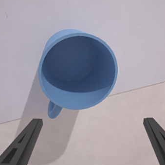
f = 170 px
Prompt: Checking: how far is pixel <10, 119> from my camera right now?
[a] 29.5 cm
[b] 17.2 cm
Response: a

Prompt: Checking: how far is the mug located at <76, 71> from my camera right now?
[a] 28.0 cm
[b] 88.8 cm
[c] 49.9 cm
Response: a

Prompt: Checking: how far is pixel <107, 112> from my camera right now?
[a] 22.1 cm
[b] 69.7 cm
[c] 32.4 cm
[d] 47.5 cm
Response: c

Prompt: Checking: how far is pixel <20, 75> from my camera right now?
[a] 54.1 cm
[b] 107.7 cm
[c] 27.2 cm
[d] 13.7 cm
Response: c

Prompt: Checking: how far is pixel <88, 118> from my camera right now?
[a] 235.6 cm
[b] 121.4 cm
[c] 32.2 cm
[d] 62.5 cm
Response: c

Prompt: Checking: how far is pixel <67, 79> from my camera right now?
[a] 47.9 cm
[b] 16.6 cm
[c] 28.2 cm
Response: c

